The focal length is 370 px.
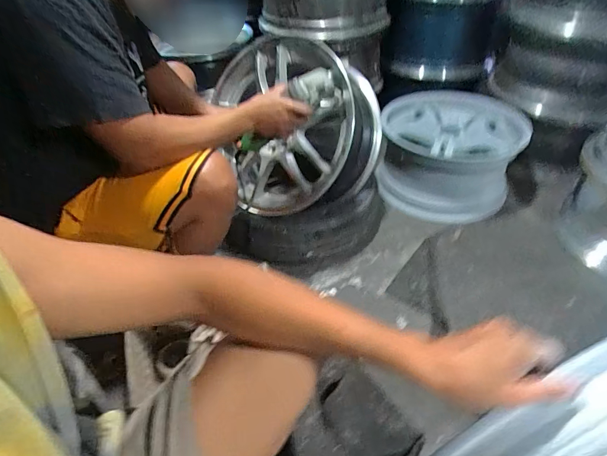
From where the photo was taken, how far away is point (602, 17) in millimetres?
1132

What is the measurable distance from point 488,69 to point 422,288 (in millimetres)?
1060

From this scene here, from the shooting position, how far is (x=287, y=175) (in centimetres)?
100.7

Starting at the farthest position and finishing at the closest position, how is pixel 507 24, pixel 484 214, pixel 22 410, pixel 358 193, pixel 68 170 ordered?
pixel 507 24 > pixel 484 214 > pixel 358 193 > pixel 68 170 > pixel 22 410

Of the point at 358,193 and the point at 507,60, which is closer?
the point at 358,193

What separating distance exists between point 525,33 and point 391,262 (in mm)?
1037

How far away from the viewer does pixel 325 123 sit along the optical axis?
99.4cm

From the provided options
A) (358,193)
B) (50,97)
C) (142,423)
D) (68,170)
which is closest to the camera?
(142,423)

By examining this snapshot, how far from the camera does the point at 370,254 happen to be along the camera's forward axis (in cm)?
108.5

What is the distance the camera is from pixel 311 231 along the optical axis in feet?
3.32

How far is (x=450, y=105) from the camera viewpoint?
1.36 m

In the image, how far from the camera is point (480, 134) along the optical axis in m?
1.29

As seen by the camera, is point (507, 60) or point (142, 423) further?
point (507, 60)

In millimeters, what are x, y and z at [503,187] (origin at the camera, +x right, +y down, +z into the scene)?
(624, -126, 1149)

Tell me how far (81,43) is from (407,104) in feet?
3.72

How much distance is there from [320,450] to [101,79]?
74.8 cm

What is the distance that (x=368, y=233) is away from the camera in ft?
3.61

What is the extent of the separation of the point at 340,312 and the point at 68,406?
0.739 feet

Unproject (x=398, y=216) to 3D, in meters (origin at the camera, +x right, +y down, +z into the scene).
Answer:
(0.323, -0.039, 1.253)

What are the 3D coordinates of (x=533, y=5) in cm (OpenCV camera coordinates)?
(80.2, -77.6, 128.3)

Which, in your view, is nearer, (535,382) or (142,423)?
(535,382)

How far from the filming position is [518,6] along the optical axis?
1328mm

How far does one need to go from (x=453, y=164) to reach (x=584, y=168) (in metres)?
0.39
